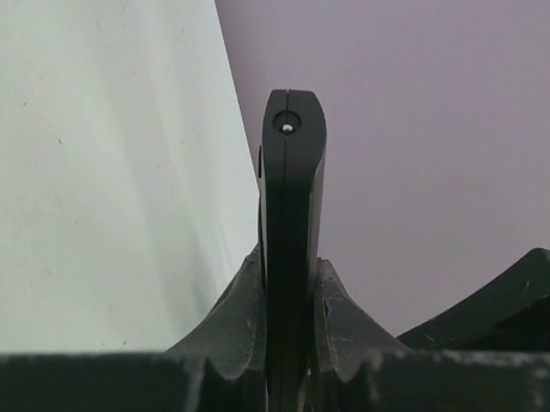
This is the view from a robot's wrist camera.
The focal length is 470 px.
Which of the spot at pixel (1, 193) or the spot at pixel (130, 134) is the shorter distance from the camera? the spot at pixel (1, 193)
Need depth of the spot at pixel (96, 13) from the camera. 37.2 centimetres
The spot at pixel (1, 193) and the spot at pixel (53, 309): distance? 7.6 centimetres
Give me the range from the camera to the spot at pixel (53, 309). 29.1 centimetres
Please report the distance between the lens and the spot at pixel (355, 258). 78.5 centimetres
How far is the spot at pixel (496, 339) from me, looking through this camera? 17.9 centimetres
